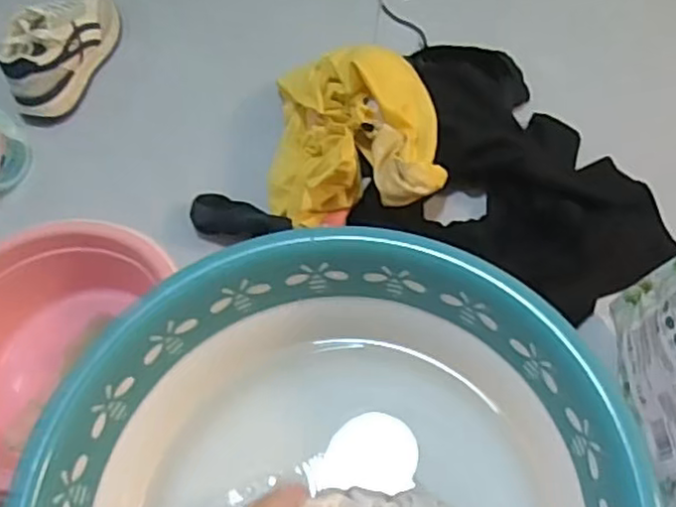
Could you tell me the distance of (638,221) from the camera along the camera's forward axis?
0.850m

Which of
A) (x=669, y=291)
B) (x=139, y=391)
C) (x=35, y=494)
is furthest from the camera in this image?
(x=669, y=291)

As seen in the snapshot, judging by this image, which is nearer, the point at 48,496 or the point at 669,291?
the point at 48,496

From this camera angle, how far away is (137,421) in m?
0.496

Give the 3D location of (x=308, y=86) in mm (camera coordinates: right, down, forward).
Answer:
(-42, -240, 968)

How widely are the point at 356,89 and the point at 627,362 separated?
1.622 feet

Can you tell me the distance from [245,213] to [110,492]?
49.4cm

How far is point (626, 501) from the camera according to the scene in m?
0.373

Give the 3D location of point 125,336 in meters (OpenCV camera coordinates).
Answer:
(-0.142, 0.056, 0.451)

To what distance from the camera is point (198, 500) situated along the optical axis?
1.673 ft

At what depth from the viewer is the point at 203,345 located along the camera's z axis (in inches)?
20.15

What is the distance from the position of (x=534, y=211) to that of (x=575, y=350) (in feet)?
1.606

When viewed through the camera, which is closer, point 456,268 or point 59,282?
point 456,268

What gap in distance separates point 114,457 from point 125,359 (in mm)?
89

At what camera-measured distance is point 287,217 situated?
2.945ft

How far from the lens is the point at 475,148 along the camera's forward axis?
0.933 m

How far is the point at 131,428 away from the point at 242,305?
0.122 meters

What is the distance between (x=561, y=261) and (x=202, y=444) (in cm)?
52.0

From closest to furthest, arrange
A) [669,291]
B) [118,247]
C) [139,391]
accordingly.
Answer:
[139,391]
[669,291]
[118,247]

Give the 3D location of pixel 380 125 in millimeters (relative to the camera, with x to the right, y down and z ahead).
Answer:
(56, -168, 880)

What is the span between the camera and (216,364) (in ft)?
1.701

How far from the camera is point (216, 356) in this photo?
1.700ft

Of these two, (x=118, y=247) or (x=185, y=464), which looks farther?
(x=118, y=247)
